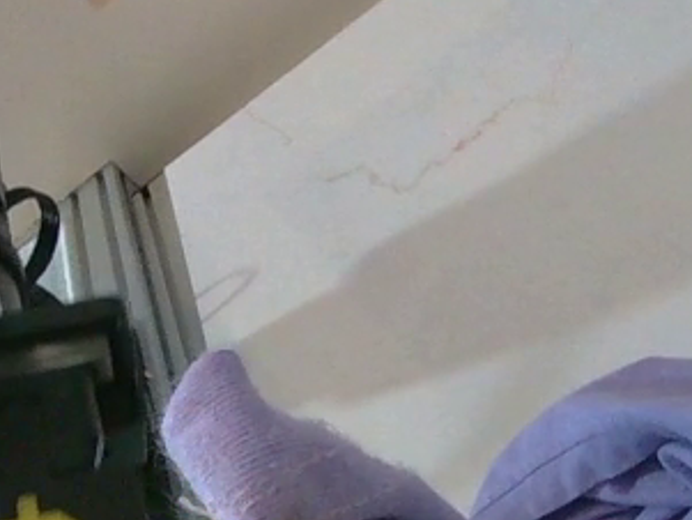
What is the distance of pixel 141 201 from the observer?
2.379ft

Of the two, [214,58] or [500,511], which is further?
[214,58]

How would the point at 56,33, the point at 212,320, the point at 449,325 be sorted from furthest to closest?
1. the point at 56,33
2. the point at 212,320
3. the point at 449,325

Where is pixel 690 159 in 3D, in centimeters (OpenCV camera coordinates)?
(16.0, -4.7, 44.3)

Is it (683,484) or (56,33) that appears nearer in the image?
(683,484)

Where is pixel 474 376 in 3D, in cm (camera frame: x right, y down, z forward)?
(5.9, 5.4, 43.2)

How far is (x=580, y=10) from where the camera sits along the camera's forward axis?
552 mm

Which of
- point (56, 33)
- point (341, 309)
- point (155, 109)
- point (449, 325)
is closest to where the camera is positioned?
point (449, 325)

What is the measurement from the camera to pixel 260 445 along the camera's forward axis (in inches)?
3.66

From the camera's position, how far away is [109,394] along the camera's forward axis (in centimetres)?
18.5

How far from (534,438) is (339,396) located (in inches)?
5.17

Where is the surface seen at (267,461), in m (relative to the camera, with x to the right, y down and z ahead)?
(-0.008, 0.020, 0.091)

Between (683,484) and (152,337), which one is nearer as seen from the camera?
(683,484)

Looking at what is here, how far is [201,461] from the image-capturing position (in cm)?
9.4

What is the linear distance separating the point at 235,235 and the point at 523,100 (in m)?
0.205

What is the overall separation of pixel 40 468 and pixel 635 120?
15.45 inches

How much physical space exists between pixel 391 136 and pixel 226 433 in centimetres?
49.4

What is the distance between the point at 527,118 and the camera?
1.705 ft

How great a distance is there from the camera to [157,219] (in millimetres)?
684

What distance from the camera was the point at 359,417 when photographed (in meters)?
0.453

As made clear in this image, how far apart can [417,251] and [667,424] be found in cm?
20.9

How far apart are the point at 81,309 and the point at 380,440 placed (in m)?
0.283

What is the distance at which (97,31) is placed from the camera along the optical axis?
69.4cm
